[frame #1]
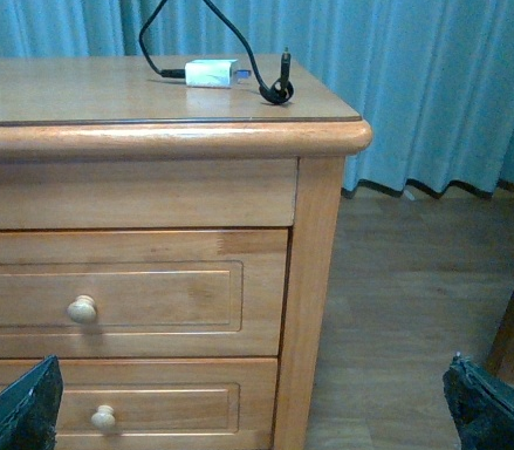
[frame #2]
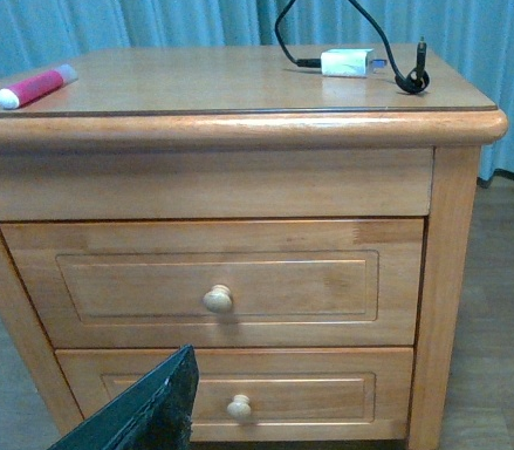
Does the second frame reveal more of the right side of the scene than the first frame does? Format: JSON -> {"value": "no"}
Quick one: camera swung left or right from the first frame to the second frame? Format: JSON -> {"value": "left"}
